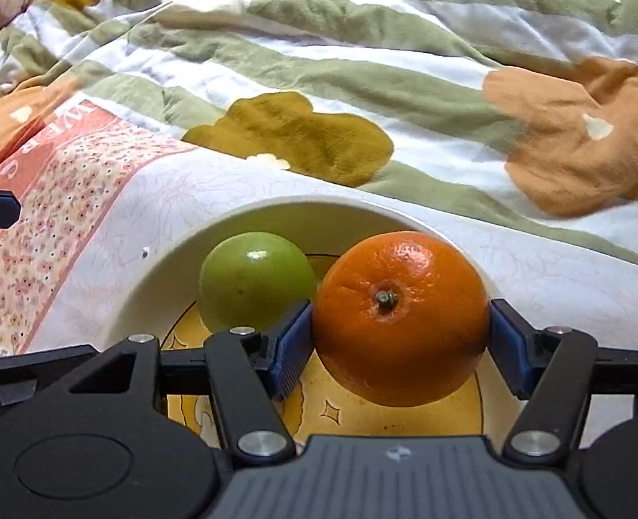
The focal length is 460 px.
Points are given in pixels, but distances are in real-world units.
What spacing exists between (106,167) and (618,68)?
0.586m

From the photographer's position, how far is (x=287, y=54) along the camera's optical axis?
0.646m

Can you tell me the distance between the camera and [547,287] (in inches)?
8.40

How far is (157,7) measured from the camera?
80.6 centimetres

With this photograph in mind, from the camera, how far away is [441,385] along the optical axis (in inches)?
4.87

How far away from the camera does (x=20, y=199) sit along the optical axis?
0.342 meters

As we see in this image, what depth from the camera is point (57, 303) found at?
278mm

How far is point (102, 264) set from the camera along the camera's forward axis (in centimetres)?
28.4

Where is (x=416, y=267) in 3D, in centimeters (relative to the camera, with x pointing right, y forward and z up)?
(2.6, 12.4, -0.2)

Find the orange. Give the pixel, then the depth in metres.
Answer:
(400,318), 0.119 metres

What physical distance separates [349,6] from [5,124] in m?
0.675

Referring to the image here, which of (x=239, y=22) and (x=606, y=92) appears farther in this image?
(x=239, y=22)

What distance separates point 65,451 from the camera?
2.20 inches

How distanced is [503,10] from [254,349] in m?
0.616

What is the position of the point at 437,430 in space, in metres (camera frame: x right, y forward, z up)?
(0.048, 0.184, -0.074)

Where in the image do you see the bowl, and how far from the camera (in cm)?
(154, 277), 22.7 cm

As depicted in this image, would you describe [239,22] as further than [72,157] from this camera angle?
Yes

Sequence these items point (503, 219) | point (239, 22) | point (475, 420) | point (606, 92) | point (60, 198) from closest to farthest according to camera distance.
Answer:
point (475, 420) < point (60, 198) < point (503, 219) < point (606, 92) < point (239, 22)

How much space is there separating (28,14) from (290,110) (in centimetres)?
79.8
